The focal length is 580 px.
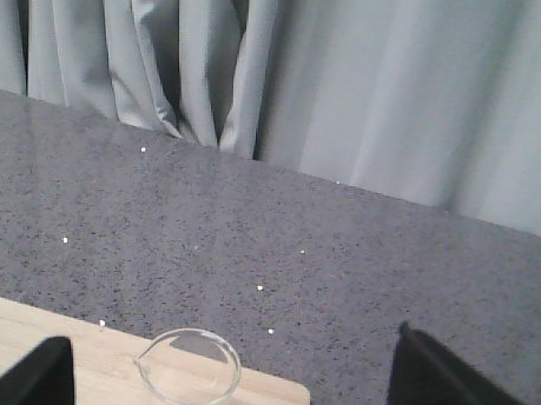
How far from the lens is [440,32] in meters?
0.539

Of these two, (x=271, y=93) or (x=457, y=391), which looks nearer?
(x=457, y=391)

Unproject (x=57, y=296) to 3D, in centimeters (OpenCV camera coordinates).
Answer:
(-15.3, 6.7, 40.7)

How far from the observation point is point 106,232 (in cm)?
48.4

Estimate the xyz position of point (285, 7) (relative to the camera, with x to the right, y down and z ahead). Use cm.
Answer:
(1.5, -19.3, 58.1)

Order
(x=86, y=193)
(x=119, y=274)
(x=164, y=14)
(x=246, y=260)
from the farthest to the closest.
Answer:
1. (x=164, y=14)
2. (x=86, y=193)
3. (x=246, y=260)
4. (x=119, y=274)

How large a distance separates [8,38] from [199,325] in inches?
17.85

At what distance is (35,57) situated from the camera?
0.662 m

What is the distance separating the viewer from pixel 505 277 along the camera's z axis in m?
0.527

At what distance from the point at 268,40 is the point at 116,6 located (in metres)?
0.161

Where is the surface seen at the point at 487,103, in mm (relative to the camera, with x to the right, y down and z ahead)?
(209, -96, 576)

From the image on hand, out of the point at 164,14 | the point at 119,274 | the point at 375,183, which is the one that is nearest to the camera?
the point at 119,274

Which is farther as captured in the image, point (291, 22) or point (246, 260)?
point (291, 22)

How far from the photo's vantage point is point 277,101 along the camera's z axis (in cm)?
63.3

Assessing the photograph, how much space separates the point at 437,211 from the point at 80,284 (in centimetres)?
37.3

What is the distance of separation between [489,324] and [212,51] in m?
0.363

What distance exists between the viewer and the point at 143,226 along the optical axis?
19.67 inches

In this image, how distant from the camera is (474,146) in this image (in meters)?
0.599

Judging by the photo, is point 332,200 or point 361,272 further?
point 332,200

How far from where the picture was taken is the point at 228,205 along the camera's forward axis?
0.554 m

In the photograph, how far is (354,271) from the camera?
496 mm

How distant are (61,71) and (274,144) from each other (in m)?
0.255

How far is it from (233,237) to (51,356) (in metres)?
0.410
